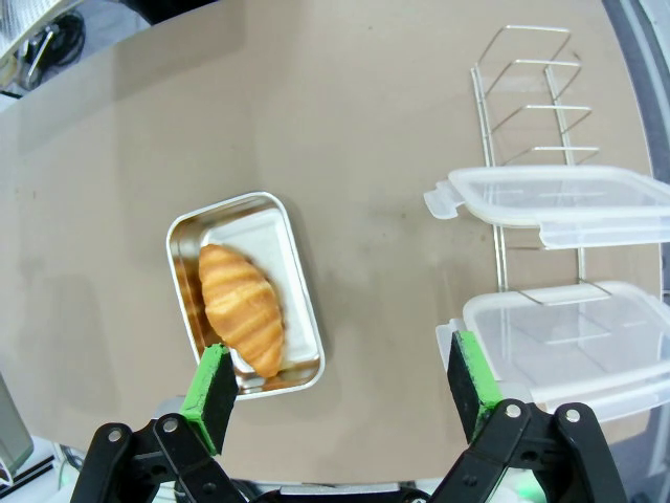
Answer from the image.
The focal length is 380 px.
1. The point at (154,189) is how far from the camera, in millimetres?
407 millimetres
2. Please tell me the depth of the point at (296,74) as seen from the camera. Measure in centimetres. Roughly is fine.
37 centimetres
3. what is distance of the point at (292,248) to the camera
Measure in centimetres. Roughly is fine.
36 centimetres
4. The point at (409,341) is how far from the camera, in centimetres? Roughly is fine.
37 centimetres
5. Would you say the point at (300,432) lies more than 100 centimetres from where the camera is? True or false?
False
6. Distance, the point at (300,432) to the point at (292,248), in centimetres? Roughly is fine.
21 centimetres
